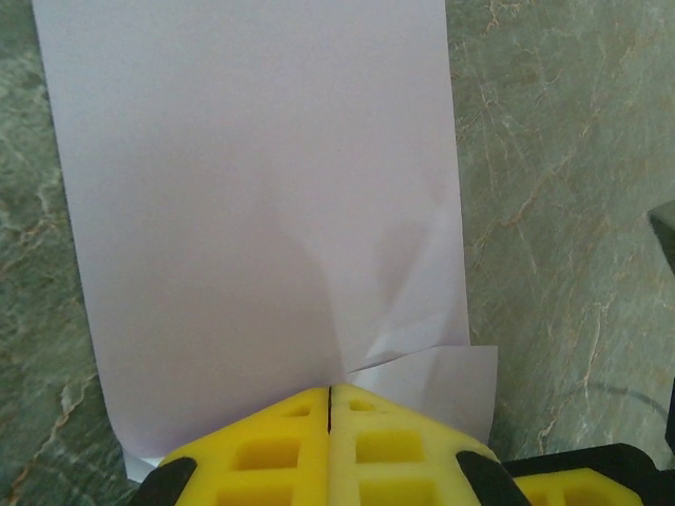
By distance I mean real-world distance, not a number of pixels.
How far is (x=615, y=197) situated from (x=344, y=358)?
0.636 feet

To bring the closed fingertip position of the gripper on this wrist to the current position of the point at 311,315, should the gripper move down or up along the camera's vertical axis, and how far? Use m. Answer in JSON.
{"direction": "up", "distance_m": 0.021}

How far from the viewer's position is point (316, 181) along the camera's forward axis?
0.092 m

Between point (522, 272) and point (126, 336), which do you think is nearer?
point (126, 336)

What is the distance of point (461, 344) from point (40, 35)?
121mm

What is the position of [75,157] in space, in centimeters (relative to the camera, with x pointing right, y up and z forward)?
(-4.0, 1.5, 6.3)

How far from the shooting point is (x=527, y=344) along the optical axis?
156 mm

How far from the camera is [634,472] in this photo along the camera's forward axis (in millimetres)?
96

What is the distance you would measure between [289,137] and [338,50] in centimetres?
2.6

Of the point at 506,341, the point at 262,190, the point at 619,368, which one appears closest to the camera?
the point at 262,190

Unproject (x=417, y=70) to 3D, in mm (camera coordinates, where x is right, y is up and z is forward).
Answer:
(23, 51, 114)

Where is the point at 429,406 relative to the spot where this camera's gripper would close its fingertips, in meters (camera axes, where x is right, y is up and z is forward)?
(0.026, -0.009, 0.024)

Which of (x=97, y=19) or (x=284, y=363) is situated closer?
(x=97, y=19)

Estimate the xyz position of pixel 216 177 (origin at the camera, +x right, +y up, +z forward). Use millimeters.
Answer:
(-22, 14, 78)

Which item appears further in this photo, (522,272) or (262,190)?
(522,272)

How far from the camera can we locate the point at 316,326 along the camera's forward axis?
3.63 inches

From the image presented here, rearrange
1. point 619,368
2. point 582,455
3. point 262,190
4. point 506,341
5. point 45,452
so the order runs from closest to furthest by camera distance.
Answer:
1. point 45,452
2. point 262,190
3. point 582,455
4. point 506,341
5. point 619,368

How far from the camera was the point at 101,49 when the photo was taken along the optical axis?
0.215 ft

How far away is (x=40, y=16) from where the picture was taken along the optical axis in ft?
0.198

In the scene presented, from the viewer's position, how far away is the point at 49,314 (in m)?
0.061

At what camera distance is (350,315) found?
98 millimetres

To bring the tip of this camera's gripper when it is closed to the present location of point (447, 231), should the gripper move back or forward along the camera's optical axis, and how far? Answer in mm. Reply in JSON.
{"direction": "forward", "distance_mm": 29}

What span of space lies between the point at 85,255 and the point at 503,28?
14.7 cm

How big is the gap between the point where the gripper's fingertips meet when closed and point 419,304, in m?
0.037

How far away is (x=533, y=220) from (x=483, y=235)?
35 mm

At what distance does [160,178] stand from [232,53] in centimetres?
2.9

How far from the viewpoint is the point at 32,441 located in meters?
0.060
